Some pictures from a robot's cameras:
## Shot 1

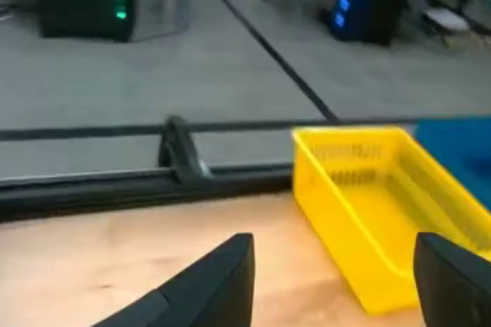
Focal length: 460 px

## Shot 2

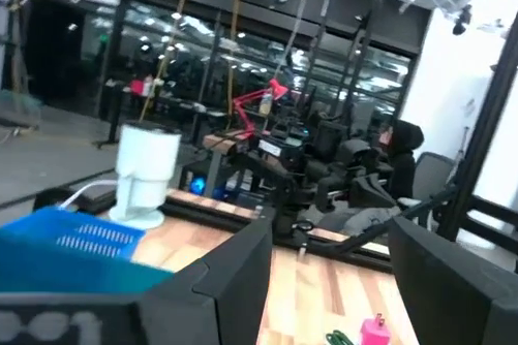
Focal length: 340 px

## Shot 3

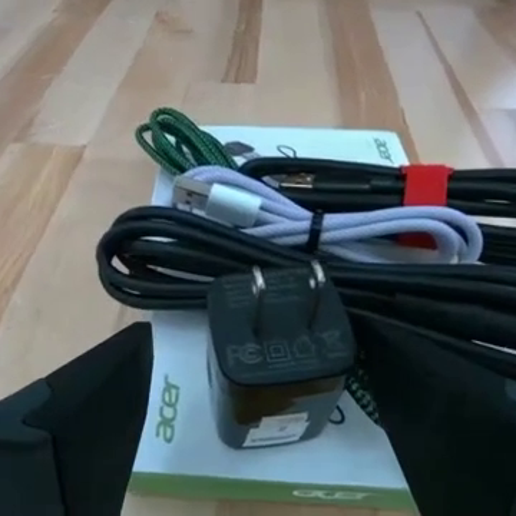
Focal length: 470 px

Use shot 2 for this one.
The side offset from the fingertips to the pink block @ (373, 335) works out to 0.080 m right.
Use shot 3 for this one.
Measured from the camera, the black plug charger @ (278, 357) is 0.102 m away.
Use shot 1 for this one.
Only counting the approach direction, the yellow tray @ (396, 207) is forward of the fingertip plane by 0.271 m.
